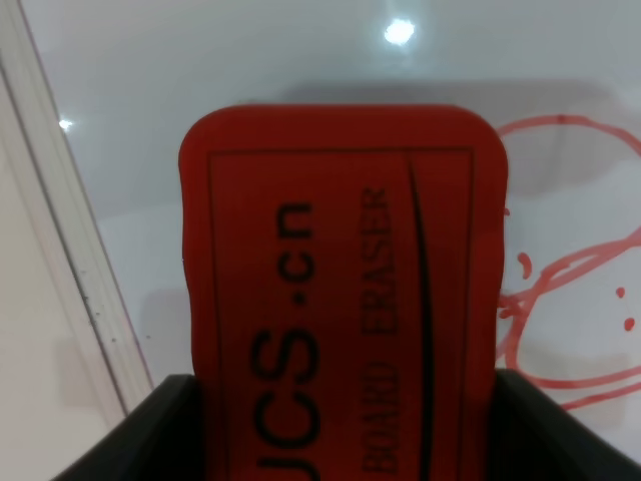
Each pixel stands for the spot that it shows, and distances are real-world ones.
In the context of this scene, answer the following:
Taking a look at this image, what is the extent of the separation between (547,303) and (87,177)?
5.27 inches

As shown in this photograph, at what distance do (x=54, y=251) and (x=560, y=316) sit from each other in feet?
0.478

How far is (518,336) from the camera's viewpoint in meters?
0.177

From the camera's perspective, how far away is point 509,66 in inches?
6.27

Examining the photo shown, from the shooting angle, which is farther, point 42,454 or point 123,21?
point 42,454

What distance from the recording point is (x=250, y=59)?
16.2 cm

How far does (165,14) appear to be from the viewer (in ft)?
0.526

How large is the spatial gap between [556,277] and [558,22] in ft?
0.222

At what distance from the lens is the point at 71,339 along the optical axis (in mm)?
183

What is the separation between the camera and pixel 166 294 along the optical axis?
178mm

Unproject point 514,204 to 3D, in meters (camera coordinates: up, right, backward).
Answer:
(0.009, 0.053, -0.168)

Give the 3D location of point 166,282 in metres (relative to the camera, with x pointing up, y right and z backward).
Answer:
(-0.013, -0.044, -0.177)

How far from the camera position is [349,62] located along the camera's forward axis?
16.1 centimetres

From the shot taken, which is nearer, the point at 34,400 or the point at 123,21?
the point at 123,21

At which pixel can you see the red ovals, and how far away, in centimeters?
[621, 293], 17.2 centimeters

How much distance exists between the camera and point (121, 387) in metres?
0.186

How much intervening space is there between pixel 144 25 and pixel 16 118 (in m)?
0.044
